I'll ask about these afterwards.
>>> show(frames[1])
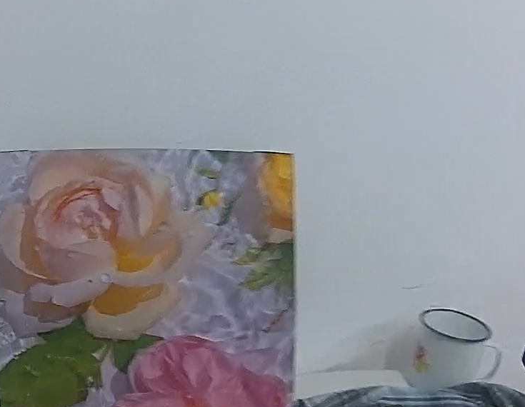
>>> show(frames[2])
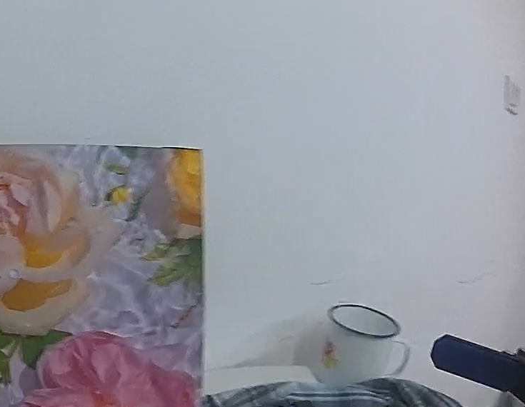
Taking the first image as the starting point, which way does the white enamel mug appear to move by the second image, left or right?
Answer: left
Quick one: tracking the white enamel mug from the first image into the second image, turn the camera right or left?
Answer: left
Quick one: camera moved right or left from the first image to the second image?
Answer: right
